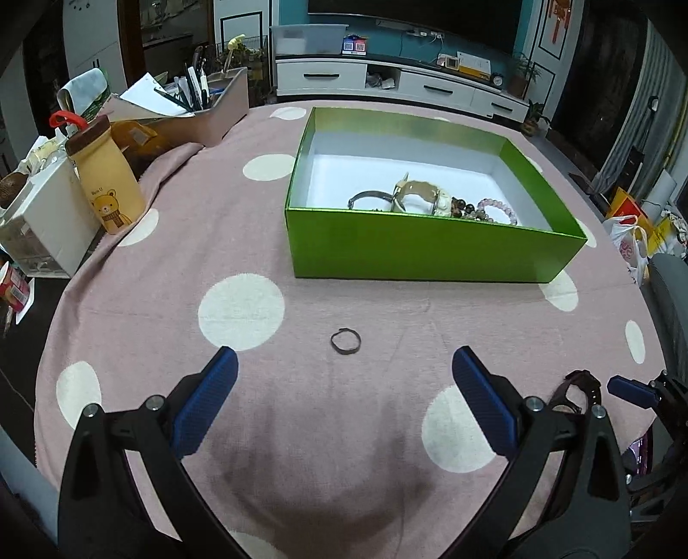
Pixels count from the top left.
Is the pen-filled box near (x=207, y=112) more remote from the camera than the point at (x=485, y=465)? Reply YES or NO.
YES
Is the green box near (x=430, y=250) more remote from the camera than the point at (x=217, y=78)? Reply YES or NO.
NO
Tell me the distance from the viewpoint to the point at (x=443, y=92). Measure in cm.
Approximately 149.5 centimetres.
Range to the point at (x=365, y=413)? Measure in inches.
Estimated at 6.1 inches.
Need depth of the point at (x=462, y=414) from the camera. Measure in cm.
It's roughly 15.5 centimetres from the lens.
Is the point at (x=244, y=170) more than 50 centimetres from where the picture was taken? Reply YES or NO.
NO
